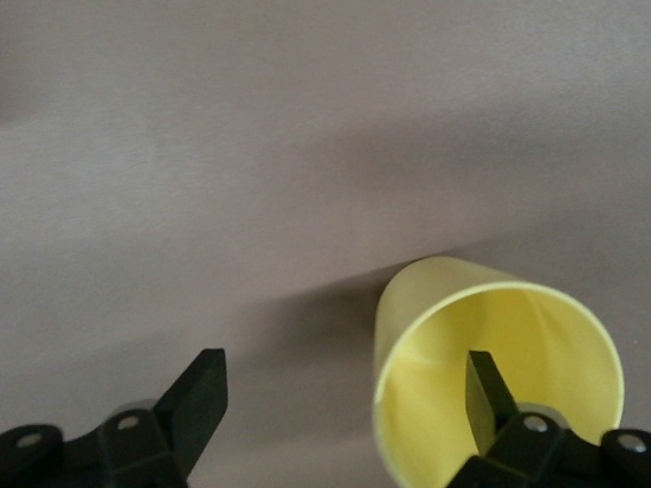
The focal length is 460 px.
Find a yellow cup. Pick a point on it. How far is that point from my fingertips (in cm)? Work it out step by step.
Where the fingertips would meet: pixel (345, 382), depth ≈ 16.4 cm
Yellow cup: pixel (519, 327), depth ≈ 19.8 cm
Ahead = object depth - fingertip depth = 19.8 - 16.4 = 3.4 cm
Right of the fingertips ≈ 7.3 cm
Down from the fingertips ≈ -1.1 cm
Straight-line distance = √(ahead² + right² + down²) = √(3.4² + 7.3² + (-1.1)²) = 8.1 cm
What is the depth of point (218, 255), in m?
0.203
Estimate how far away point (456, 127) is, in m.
0.208
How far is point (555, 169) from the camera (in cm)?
21.5
